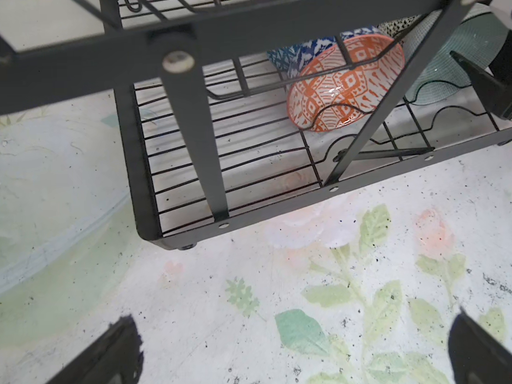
<question>Determine the left-right offset of the dish rack near (137, 158) from the fingertips.</question>
<answer>Left: 0.133 m.</answer>
<question>From the fingertips, how far forward (along the gripper axis) is the dish rack near (137, 158)?</question>
<answer>0.182 m.</answer>
